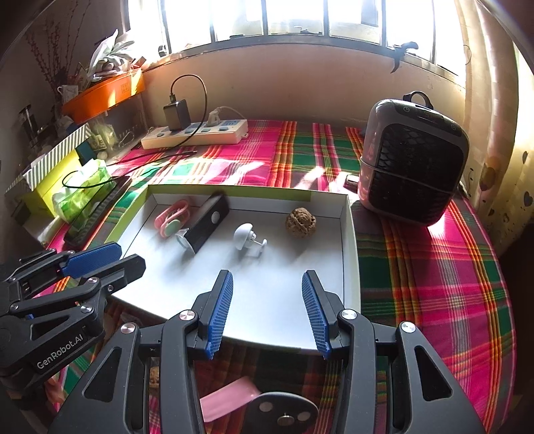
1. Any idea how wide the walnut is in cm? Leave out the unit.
2.9
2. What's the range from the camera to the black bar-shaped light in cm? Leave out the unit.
20.3
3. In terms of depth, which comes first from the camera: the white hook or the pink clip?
white hook
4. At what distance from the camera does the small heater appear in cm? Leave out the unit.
15.2
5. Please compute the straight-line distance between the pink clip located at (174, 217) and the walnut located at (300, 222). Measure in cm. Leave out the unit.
13.8
